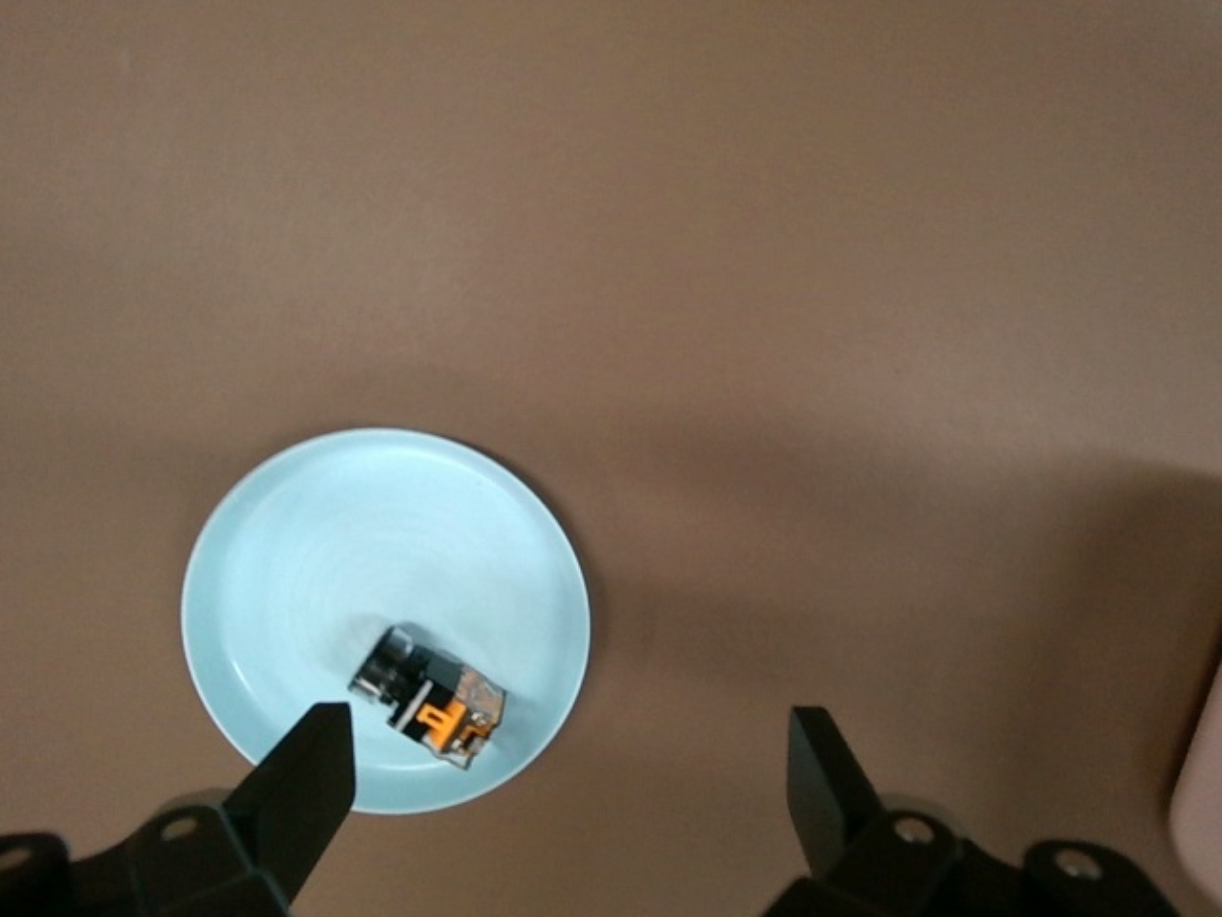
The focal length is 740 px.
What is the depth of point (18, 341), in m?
0.329
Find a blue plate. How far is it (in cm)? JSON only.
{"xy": [358, 533], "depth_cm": 34.9}
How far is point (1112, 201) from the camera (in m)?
0.347
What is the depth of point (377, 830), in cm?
37.7
